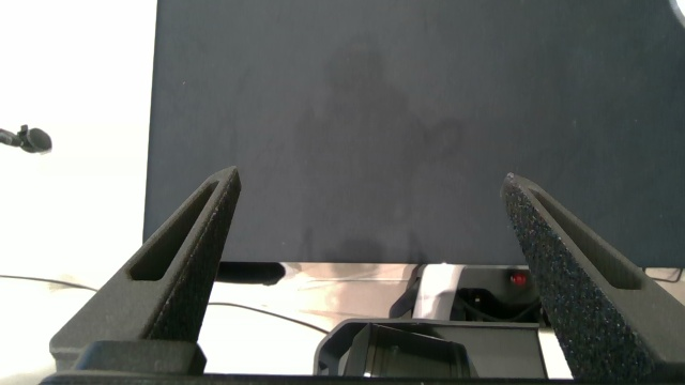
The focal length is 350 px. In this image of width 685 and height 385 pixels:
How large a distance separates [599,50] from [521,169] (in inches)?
5.84

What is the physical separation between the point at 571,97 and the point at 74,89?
55.7 cm

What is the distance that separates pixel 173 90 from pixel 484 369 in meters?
0.437

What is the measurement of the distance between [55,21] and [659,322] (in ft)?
1.912

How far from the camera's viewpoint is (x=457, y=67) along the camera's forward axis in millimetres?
361

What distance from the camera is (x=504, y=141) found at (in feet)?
1.155

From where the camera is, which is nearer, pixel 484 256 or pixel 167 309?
pixel 167 309

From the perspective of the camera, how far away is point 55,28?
1.358 ft

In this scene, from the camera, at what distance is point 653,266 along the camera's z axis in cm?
33.3

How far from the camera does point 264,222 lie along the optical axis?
0.361 metres

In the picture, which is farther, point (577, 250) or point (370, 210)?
point (370, 210)

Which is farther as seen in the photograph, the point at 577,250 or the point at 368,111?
the point at 368,111

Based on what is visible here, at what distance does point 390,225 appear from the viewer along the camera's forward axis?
13.91 inches

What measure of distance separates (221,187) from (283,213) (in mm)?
256

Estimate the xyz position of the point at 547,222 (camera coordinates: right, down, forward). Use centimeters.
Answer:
(5.7, 0.9, 9.6)

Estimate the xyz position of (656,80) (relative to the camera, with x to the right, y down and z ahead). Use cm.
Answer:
(31.6, -11.2, 34.7)

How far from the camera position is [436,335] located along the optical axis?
364mm

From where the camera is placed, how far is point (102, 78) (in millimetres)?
407

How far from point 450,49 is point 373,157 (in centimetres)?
14.0

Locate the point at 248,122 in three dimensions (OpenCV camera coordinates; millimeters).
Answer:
(-99, -74, 369)

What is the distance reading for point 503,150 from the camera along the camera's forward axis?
0.351 m
